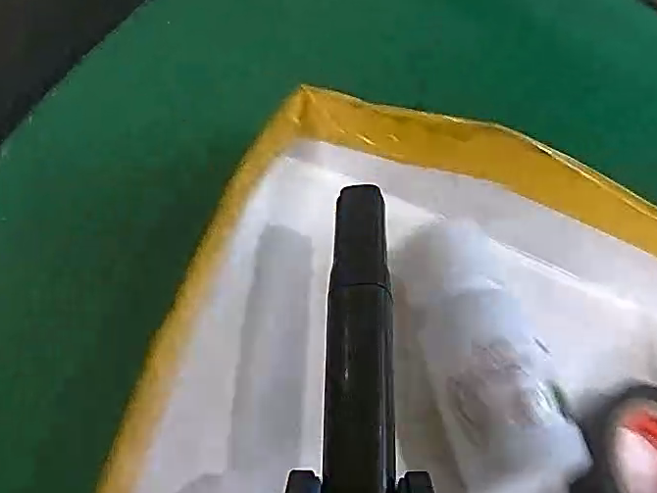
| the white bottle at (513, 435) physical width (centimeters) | 3 |
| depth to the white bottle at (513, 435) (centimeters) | 14 |
